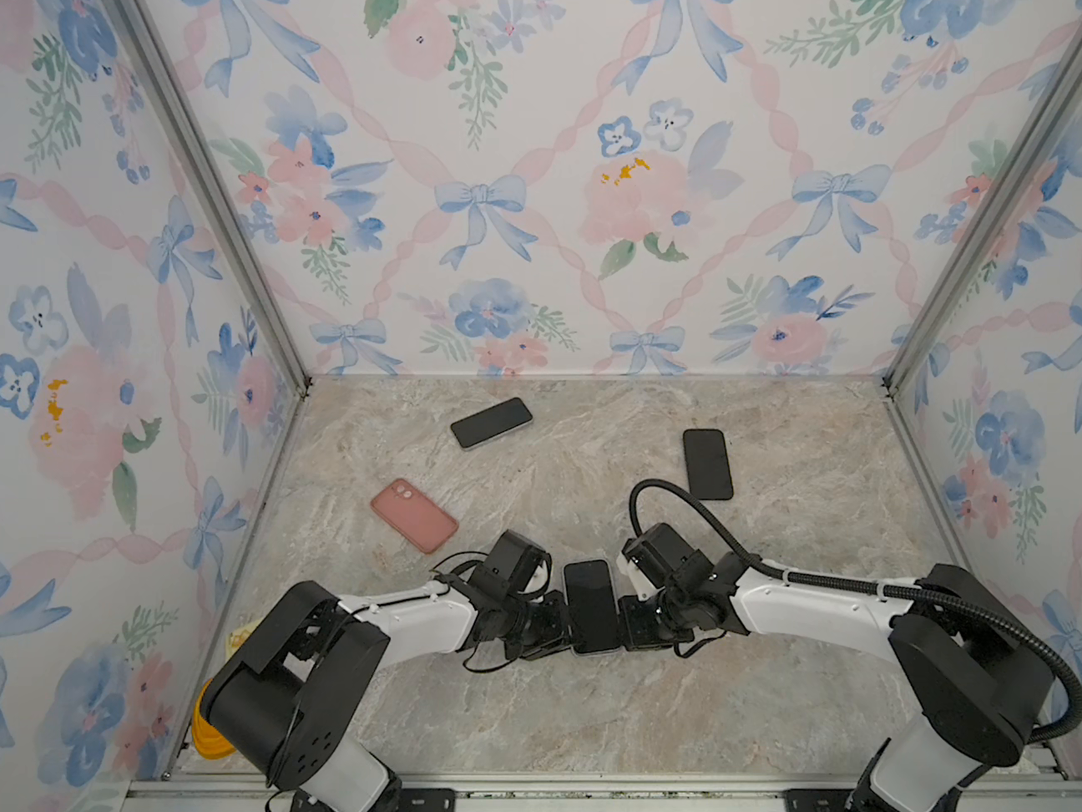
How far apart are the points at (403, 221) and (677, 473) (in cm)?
62.2
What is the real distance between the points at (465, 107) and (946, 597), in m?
0.837
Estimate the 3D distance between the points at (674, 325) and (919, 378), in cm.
48.7
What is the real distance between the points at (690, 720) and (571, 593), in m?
0.239
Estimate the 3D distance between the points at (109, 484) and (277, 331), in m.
0.483
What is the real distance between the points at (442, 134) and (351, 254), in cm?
27.1
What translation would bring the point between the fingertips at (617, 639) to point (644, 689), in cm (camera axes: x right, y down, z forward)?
3.6, 6.2, -2.3
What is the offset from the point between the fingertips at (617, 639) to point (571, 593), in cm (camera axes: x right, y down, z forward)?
-6.5, -5.2, 5.6
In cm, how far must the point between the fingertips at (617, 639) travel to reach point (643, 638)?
10.6
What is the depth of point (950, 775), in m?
0.555
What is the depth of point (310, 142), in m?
0.907
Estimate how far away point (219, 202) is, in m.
0.945
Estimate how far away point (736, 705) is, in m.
0.851
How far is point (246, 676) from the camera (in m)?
0.470
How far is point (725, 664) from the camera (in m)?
0.884
